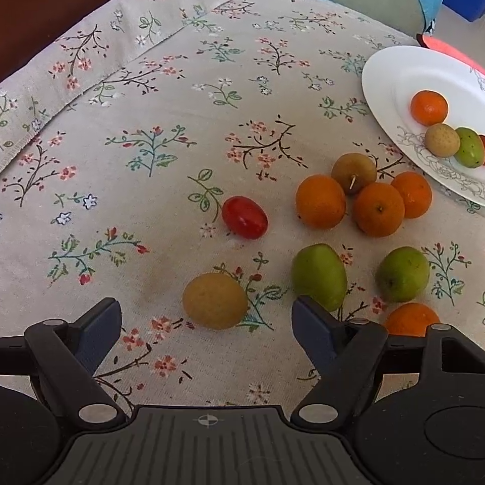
If the green fruit at pixel (319,273) is nudged a bit to the right in the camera view, does the horizontal gap between it and the red tomato at pixel (243,216) shrink?
[a] no
[b] yes
a
Suppose the red tomato at pixel (243,216) was accidentally set down in the green fruit at pixel (319,273)'s spot. To return it, should it go left or right in this view?
[a] left
[b] right
a
